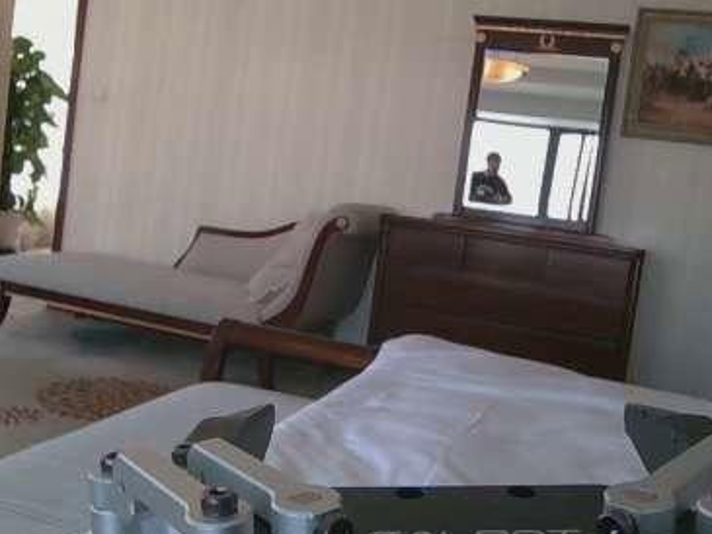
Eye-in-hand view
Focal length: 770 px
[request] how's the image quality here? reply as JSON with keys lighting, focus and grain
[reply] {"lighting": "dim indoor light with bright daylight at the left edge and in the mirror", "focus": "slightly soft", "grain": "some noise or compression"}
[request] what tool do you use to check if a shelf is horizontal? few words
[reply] A spirit level
[request] Which is nearer to the camera, would you say: point 381,252 or point 264,262?
[reply] point 381,252
[request] Tell me how far into the scene point 307,211 sits, measured from the camera. No need to be exact.
[reply] ~409 cm
[request] Can you tell if the chaise at 155,283 is more than 900 cm away from the camera? True or false?
[reply] false
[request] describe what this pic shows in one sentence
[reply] A tilted view of a room with a chaise longue, a dark wood dresser under a mirror, a framed painting, a plant, and a white cloth in front of a metal gripper.
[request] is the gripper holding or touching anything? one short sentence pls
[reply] It doesn't look like it's holding anything, though a white cloth lies right by its open fingers and contact is hard to rule out.
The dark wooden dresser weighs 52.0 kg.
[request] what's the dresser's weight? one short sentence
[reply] The dresser weighs 52.0 kg.
